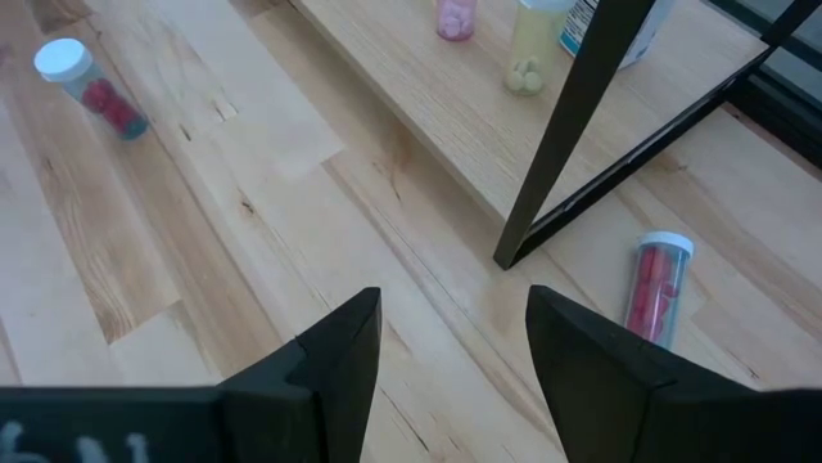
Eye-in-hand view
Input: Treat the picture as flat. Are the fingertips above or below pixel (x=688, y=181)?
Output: below
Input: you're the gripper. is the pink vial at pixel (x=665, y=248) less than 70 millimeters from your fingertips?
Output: no
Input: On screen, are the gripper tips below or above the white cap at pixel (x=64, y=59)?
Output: below
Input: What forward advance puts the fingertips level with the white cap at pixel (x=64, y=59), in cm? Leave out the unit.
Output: 15.1
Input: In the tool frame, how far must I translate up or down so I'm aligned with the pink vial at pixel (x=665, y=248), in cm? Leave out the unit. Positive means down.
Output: 2.9
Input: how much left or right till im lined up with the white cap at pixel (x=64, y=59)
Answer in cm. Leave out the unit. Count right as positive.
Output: -20.6
